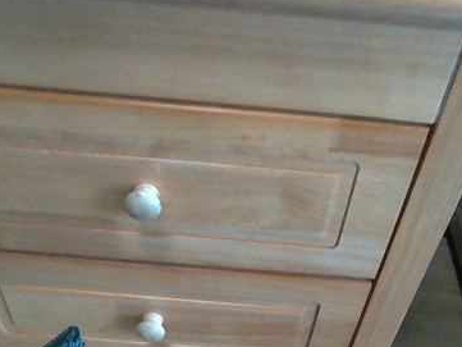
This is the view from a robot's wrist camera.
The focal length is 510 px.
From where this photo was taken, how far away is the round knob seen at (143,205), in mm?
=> 347 mm
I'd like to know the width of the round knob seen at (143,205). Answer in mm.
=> 24 mm
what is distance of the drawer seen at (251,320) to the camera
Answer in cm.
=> 46.5 cm
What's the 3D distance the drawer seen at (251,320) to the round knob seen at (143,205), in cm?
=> 17.2 cm
